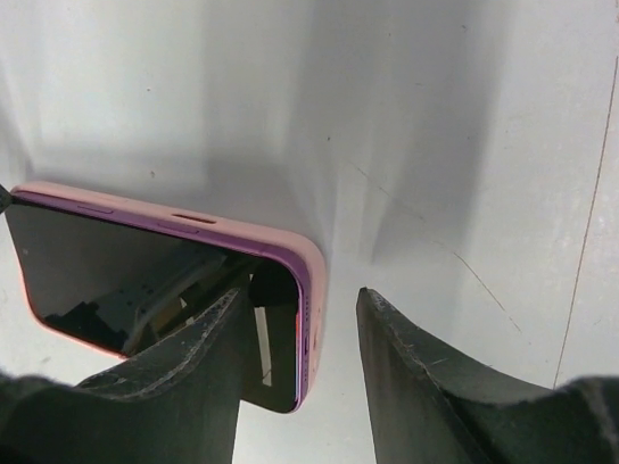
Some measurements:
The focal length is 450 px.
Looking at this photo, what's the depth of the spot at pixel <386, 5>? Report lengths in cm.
13.8cm.
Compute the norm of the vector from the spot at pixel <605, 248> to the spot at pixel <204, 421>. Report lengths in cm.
12.4cm.
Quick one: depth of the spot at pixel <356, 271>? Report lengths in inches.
6.5in.
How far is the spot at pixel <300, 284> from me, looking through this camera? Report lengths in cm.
15.2cm.
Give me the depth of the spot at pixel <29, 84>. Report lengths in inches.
7.7in.
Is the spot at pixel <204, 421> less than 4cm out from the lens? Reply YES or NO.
NO.
